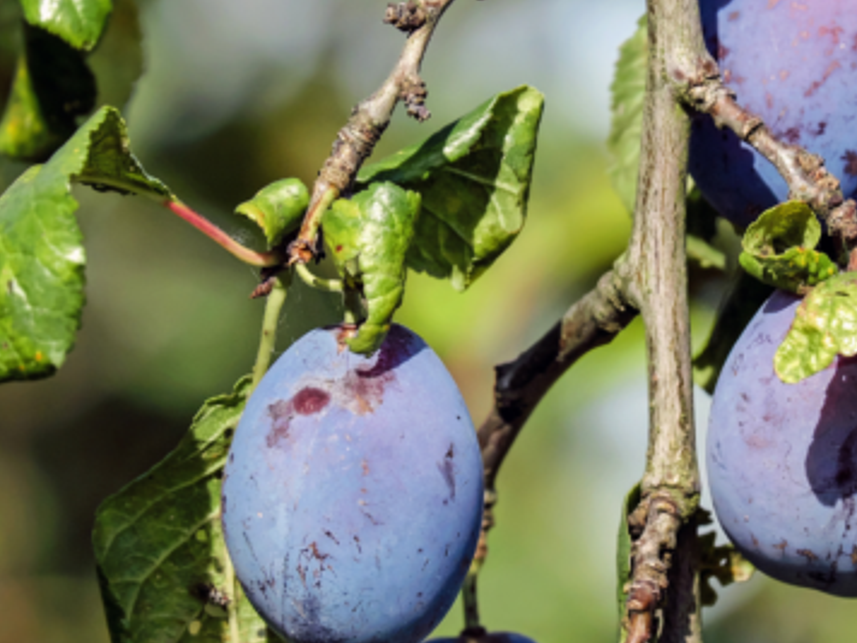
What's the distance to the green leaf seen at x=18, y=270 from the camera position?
25.9 cm

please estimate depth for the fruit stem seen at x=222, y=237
27.6 cm

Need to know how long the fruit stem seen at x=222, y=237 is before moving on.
1.6 cm

